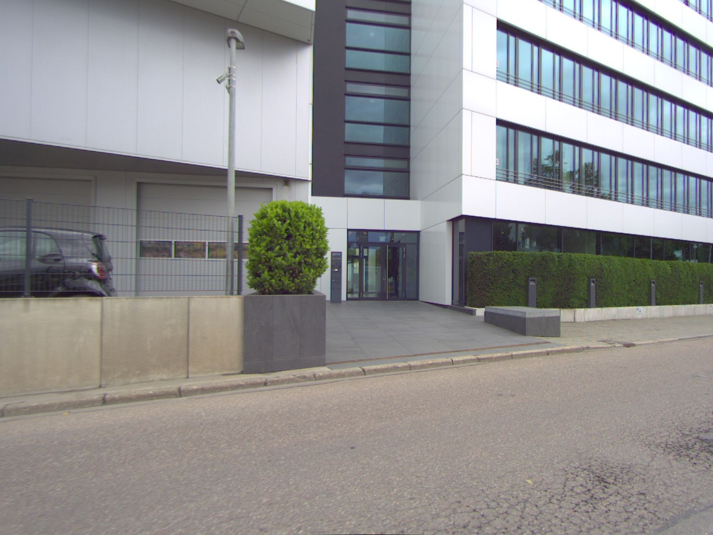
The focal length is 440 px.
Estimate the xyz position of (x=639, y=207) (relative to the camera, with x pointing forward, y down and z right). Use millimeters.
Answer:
(20654, -2774, 13668)

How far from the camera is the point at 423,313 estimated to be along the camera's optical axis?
1367 centimetres

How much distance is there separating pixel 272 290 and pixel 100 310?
2249 millimetres

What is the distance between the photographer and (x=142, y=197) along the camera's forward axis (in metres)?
13.7

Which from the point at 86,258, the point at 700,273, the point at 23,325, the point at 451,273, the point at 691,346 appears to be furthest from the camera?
the point at 700,273

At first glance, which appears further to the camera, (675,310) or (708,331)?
(675,310)

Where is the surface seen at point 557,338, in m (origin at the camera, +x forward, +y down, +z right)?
(9.75, 1.54, 4.56)

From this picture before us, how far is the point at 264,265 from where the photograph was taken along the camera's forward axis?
672 centimetres

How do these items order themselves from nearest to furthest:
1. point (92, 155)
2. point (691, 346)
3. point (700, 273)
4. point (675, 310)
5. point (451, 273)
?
point (691, 346)
point (92, 155)
point (451, 273)
point (675, 310)
point (700, 273)

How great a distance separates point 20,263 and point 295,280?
424 centimetres

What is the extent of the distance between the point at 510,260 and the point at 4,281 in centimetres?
1299

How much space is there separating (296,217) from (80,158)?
390 inches

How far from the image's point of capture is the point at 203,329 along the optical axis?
6.07 m

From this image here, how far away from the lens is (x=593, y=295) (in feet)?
50.7

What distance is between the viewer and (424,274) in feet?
65.9

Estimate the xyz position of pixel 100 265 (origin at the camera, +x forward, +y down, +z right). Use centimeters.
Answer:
(665, -3, -377)

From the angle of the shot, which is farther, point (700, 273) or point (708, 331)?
point (700, 273)

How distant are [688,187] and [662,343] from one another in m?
18.3

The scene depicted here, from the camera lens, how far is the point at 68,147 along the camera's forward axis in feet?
43.9

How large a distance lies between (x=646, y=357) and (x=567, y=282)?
7005 millimetres

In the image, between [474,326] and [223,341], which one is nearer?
[223,341]

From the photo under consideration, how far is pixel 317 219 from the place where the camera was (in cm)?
713

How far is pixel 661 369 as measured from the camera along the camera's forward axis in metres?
7.00
